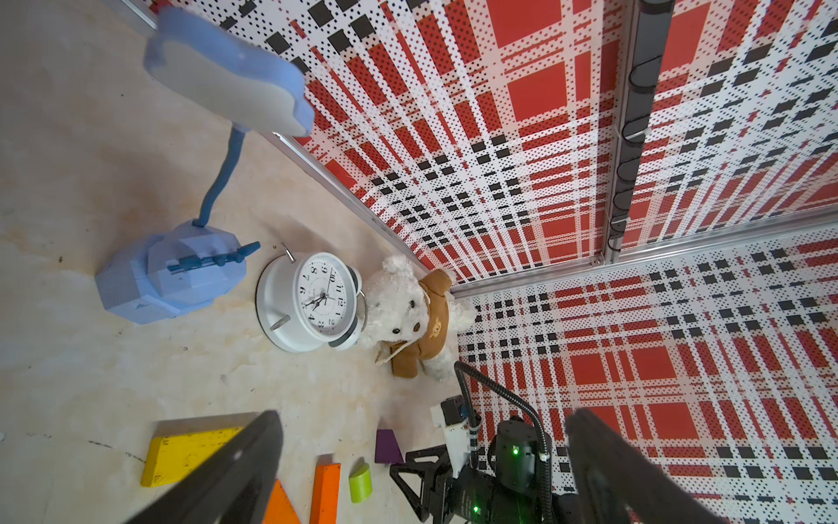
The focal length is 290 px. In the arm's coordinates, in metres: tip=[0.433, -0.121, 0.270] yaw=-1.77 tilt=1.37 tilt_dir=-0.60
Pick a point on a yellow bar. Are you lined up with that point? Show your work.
Yellow bar: pixel (182, 458)
Spot straight below the gripper: (70, 465)
Error right in the image ≈ 0.057 m
Error up in the image ≈ 0.007 m
Image right, in the arm's axes = (cos(yaw), sin(yaw)) = (cos(-1.77), sin(-1.77)) = (-0.198, -0.980)
Image up, in the arm's axes = (-sin(yaw), cos(yaw)) = (0.980, -0.198)
Move = error right × image right + error up × image up = 0.057 × (-0.198, -0.980) + 0.007 × (0.980, -0.198) = (-0.004, -0.057) m
Goal = tip + move = (0.433, -0.121) + (-0.004, -0.057) = (0.429, -0.178) m
Length of the move = √((-0.004)² + (-0.057)²) = 0.057 m
Lined up (within 0.02 m)? 0.057 ≥ 0.02, so no
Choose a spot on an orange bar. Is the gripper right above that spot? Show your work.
Orange bar: pixel (326, 492)
Spot straight below the gripper: (70, 465)
Error right in the image ≈ 0.228 m
Error up in the image ≈ -0.009 m
Image right, in the arm's axes = (cos(yaw), sin(yaw)) = (cos(-1.77), sin(-1.77)) = (-0.198, -0.980)
Image up, in the arm's axes = (-sin(yaw), cos(yaw)) = (0.980, -0.198)
Move = error right × image right + error up × image up = 0.228 × (-0.198, -0.980) + (-0.009) × (0.980, -0.198) = (-0.054, -0.222) m
Goal = tip + move = (0.433, -0.121) + (-0.054, -0.222) = (0.379, -0.343) m
Length of the move = √((-0.054)² + (-0.222)²) = 0.228 m
Lined up (within 0.02 m)? 0.228 ≥ 0.02, so no
